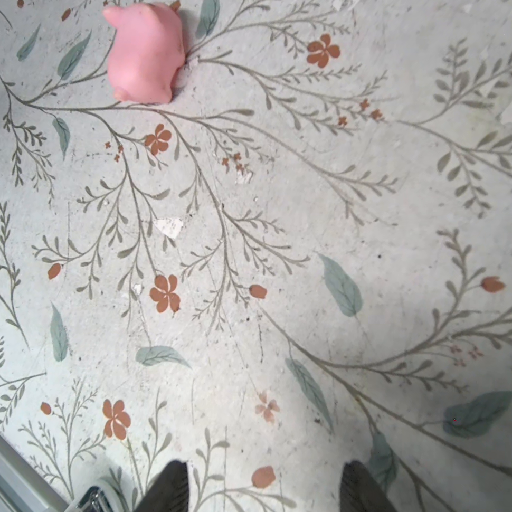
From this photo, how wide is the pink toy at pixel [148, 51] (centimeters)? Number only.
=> 3.4
